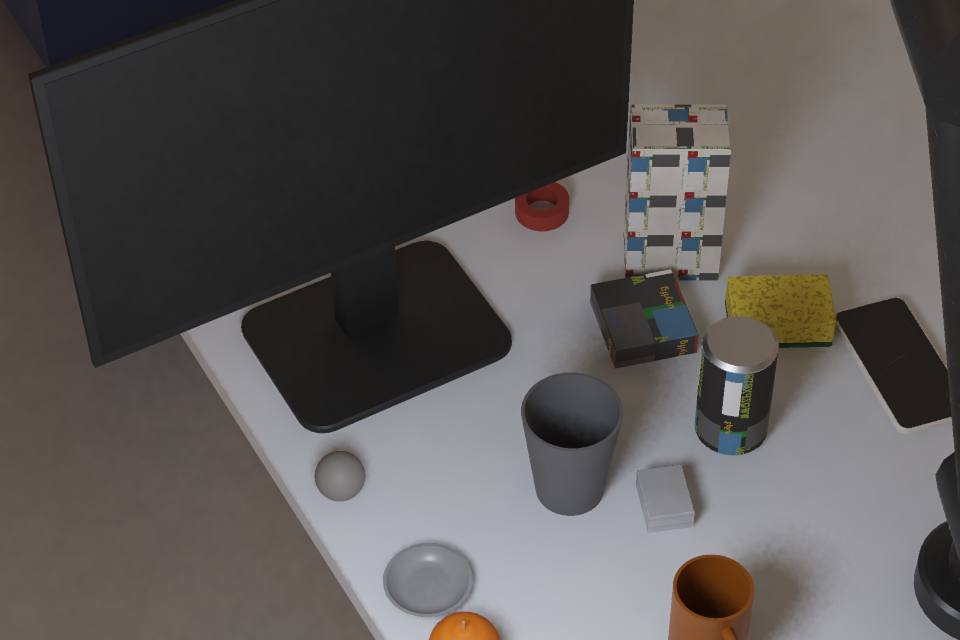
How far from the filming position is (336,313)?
6.717 feet

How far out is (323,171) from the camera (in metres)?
1.863

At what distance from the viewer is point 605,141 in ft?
6.653

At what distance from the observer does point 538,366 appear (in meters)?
2.031

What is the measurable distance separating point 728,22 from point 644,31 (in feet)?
0.304

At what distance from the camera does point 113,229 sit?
5.852ft

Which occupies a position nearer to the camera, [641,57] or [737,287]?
[737,287]

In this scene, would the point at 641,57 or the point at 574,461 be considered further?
the point at 641,57

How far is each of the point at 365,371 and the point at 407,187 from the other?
0.191m

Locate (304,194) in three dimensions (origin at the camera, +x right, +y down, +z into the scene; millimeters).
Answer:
(-151, -108, 1870)

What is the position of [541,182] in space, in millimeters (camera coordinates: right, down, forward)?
(57, -128, 2021)

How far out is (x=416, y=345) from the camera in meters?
2.037

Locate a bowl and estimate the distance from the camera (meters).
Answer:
[427, 580], 1.865 meters

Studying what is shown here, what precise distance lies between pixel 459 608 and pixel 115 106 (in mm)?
515

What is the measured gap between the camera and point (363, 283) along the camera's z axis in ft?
6.578

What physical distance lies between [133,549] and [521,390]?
2.674 feet

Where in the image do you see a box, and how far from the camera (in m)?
(676, 190), 2.010 m

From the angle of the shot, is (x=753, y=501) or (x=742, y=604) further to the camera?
(x=753, y=501)

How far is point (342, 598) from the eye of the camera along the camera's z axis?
259.7cm
